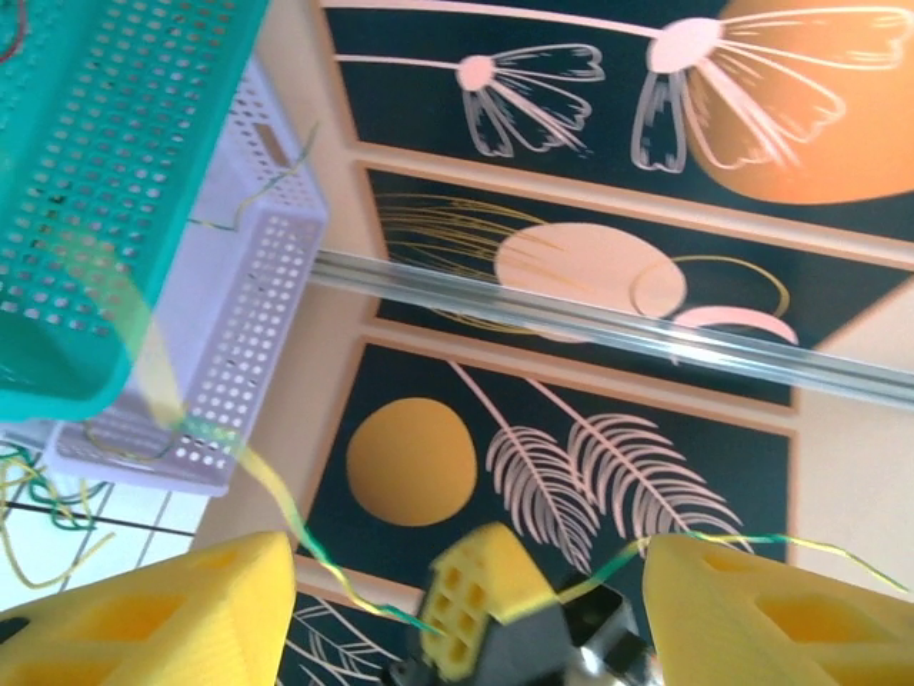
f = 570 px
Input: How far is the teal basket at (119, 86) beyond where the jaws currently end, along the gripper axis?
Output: 13.4 inches
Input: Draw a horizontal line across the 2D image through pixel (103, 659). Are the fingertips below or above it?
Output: above
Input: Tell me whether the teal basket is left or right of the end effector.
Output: left
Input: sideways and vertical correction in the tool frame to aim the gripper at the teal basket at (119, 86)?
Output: left by 8.9 inches, up by 2.4 inches
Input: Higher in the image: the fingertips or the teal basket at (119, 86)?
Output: the teal basket at (119, 86)
